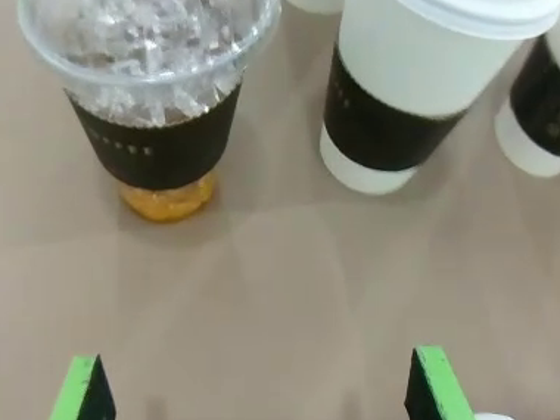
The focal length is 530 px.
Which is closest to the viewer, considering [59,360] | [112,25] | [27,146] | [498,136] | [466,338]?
[112,25]

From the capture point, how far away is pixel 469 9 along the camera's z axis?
15.9 cm

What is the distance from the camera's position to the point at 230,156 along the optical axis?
310 millimetres

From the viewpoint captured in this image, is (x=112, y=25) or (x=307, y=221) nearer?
(x=112, y=25)

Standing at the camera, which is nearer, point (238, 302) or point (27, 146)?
point (238, 302)

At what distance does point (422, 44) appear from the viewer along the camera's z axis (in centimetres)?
18.3

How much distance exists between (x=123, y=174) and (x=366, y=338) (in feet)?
0.48

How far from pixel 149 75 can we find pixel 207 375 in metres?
0.16

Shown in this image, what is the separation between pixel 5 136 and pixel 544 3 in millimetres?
300

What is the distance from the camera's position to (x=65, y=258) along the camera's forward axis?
274 millimetres

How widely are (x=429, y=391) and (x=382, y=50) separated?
5.34 inches

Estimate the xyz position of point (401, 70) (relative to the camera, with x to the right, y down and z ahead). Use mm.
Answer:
(47, -55, 202)

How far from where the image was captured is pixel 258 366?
0.26m

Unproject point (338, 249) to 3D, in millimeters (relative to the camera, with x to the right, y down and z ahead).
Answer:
(32, 22, 292)

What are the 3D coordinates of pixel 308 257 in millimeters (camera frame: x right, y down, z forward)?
(15, 26, 288)

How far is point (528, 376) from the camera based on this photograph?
0.881 ft

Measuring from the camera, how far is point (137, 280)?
27.3 cm

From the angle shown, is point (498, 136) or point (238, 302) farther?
point (498, 136)

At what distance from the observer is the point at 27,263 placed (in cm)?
27.0

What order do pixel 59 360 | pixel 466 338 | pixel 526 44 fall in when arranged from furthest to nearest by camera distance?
pixel 526 44
pixel 466 338
pixel 59 360

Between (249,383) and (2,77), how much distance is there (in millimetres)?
253

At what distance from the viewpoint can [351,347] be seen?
0.27m

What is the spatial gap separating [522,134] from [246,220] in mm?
178
